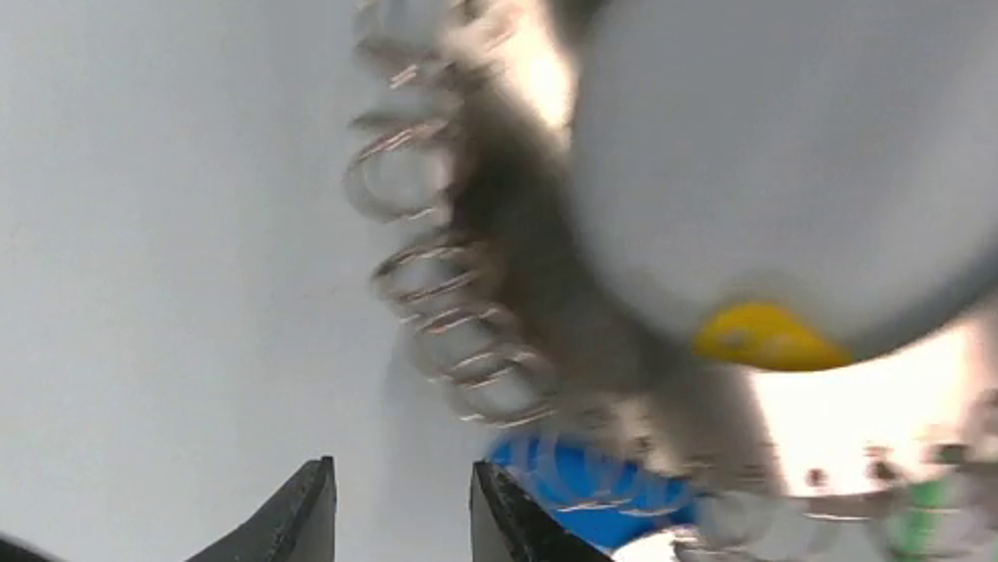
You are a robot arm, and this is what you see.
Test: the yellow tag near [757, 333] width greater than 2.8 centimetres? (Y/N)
N
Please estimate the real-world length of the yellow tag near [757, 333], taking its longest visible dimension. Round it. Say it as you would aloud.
three centimetres
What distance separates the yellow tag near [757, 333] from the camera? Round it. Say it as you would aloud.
sixteen centimetres
